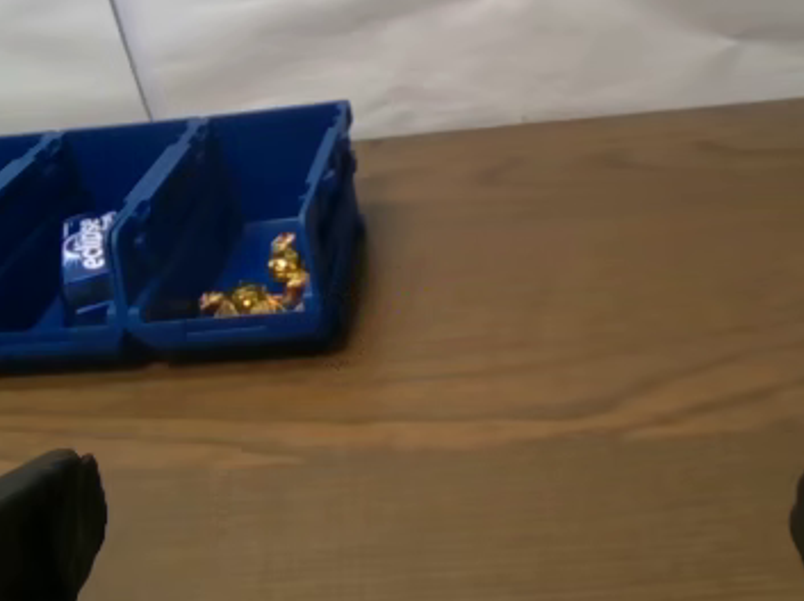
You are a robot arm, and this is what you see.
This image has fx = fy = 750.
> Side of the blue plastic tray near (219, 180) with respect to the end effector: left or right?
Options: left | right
left
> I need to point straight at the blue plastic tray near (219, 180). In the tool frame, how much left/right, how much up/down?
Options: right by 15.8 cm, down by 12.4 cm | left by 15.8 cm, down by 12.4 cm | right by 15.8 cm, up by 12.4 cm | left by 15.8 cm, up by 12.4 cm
left by 15.8 cm, down by 12.4 cm
